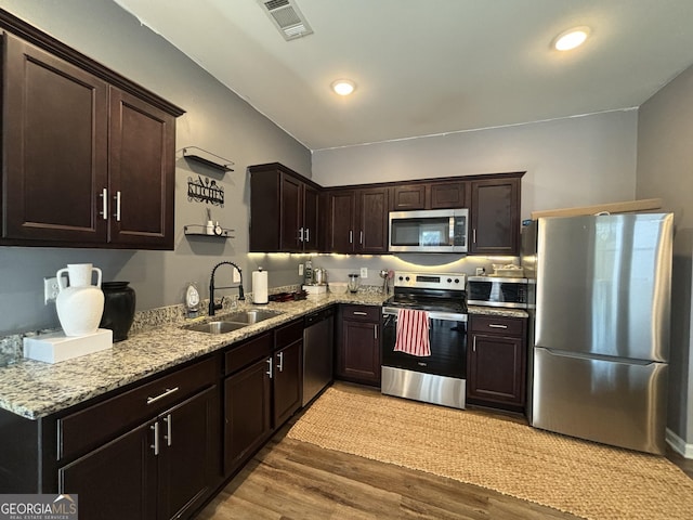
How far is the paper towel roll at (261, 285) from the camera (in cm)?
277.5
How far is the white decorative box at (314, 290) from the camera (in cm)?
360.1
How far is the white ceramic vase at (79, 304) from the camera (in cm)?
137.2
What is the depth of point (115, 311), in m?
1.570
